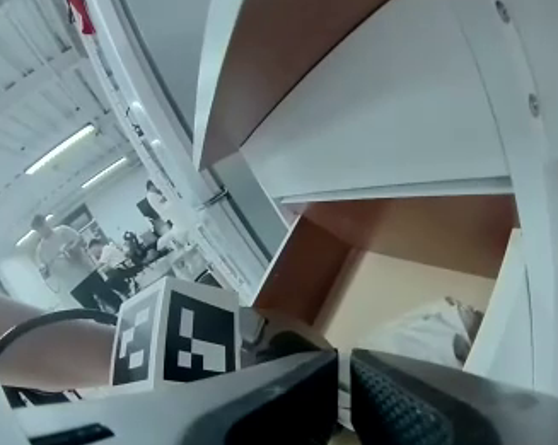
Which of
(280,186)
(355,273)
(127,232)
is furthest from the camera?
(127,232)

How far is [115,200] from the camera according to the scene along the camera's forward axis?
5740 millimetres

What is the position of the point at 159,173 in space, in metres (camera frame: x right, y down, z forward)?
(-0.464, -0.187, 0.992)

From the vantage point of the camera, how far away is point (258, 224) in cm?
57.3

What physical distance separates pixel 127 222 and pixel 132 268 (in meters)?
1.110

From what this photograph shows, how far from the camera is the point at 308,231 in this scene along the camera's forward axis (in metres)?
0.356

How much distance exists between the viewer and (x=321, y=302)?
37.7 centimetres

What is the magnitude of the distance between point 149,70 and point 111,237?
249.10 inches

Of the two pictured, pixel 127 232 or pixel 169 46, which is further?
pixel 127 232

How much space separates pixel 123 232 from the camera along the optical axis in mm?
5804

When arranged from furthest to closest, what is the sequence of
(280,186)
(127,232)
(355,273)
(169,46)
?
1. (127,232)
2. (169,46)
3. (355,273)
4. (280,186)

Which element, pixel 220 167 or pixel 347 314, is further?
pixel 220 167

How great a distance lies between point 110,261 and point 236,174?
230.10 inches

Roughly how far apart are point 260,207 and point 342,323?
319 mm

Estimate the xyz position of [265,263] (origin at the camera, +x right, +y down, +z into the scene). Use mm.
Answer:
(-32, 92, 588)

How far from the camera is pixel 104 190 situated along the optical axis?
5.642m

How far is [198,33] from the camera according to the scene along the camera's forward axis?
495mm

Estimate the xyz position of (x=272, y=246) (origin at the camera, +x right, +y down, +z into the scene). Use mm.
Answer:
(-16, 53, 587)

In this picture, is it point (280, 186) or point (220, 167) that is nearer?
point (280, 186)

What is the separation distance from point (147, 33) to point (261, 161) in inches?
17.32

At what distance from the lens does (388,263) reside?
30.2 centimetres

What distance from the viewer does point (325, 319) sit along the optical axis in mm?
361

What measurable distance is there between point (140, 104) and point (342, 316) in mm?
530
